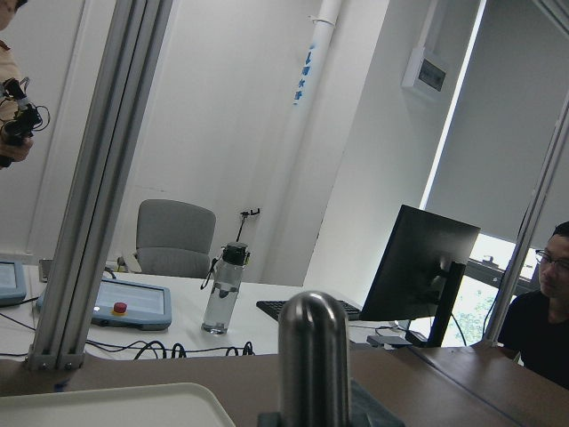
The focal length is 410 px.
closer to camera (the surface at x=340, y=13 vs the surface at x=46, y=67): surface at x=46, y=67
closer to camera (the surface at x=399, y=60 vs the surface at x=89, y=267): surface at x=89, y=267
closer to camera (the surface at x=238, y=94 vs the surface at x=155, y=296): surface at x=155, y=296
depth of the surface at x=239, y=108 (m): 2.70
spatial distance the surface at x=399, y=60 to the surface at x=46, y=67 (m): 1.94
